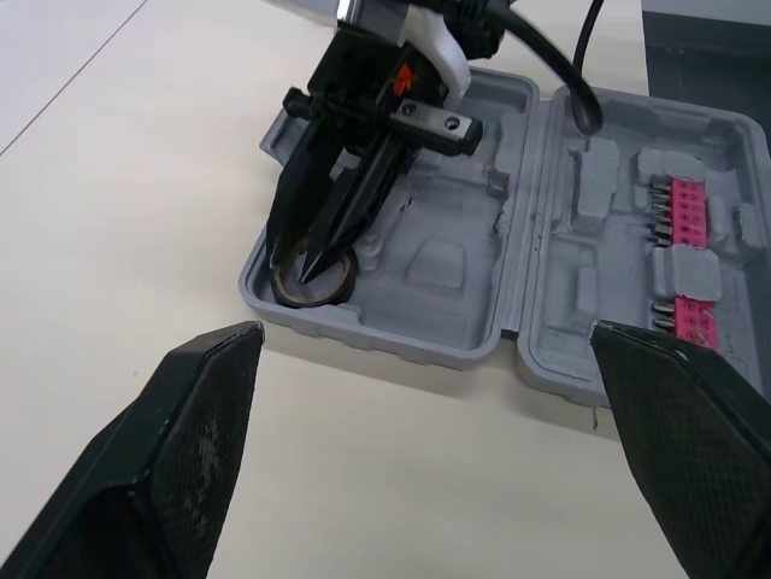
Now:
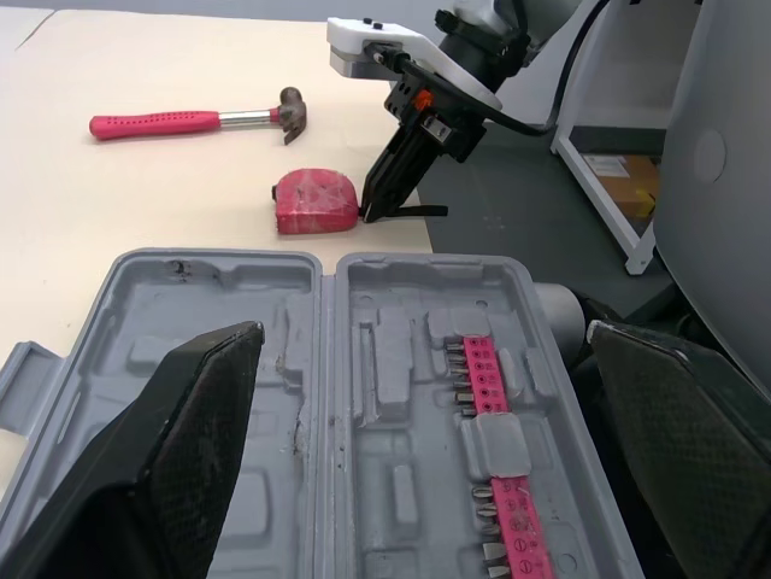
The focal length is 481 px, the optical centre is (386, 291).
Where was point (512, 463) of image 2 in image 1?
[702, 289]
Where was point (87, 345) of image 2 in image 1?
hidden
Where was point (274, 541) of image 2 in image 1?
[466, 295]
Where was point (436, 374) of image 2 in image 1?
[635, 207]
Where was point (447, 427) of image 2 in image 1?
[635, 254]
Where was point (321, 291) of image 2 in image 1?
[535, 113]
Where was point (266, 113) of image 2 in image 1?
out of view
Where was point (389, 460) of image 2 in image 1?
[575, 265]
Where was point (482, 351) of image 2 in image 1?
[691, 194]
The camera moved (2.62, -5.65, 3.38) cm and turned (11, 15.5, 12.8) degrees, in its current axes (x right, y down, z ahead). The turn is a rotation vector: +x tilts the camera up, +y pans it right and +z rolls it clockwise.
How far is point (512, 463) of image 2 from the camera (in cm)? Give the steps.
Match in image 1: (702, 289)
Lens distortion: small
Corrected for the turn = (702, 289) rotated by (-11, -15.5, -12.8) degrees = (545, 328)
Parallax in y = 328 − 463 = -135 px
Pixels from centre = 328 − 291 = 37 px
Depth = (focal length × move down − pixels from centre × move ahead) ÷ parallax = (481 × (-5.65) − 37 × 3.38) ÷ (-135) = (-2717.65 − 125.06) ÷ (-135) = -2842.71 ÷ (-135) = 21.1 cm
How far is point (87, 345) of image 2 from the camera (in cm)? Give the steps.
Match in image 1: hidden, so can't triangulate
Depth by eye ≈ 23.3 cm
